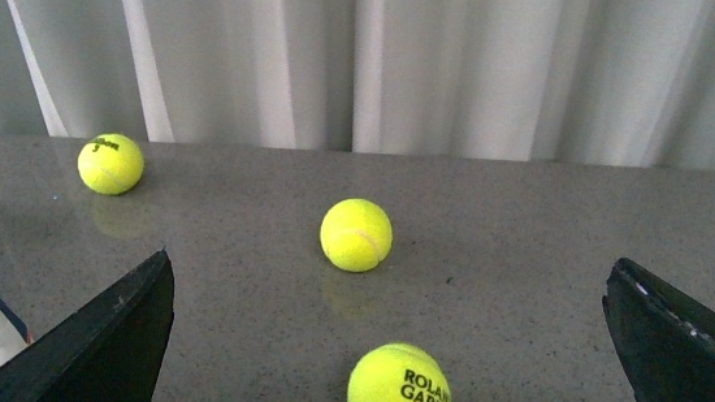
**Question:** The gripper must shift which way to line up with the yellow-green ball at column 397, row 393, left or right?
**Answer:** right

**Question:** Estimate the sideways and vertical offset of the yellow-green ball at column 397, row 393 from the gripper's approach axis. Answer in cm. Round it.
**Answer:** right by 3 cm, down by 22 cm

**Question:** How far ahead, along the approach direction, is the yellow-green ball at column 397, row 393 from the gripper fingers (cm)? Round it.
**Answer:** around 12 cm

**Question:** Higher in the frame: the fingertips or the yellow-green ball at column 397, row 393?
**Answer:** the fingertips

